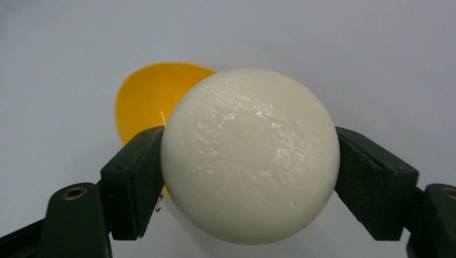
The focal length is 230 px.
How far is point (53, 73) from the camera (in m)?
0.24
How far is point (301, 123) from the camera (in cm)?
7.9
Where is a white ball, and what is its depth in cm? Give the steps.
Pixel: (251, 143)
Edges: (161, 156), (338, 156)
Size in pixels = 338 − 161 = 177 px
Actual size ≈ 6.2 cm
Distance = focal length × actual size ÷ size in pixels = 230 × 6.2 ÷ 177 = 8.1 cm
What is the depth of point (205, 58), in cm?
21.7
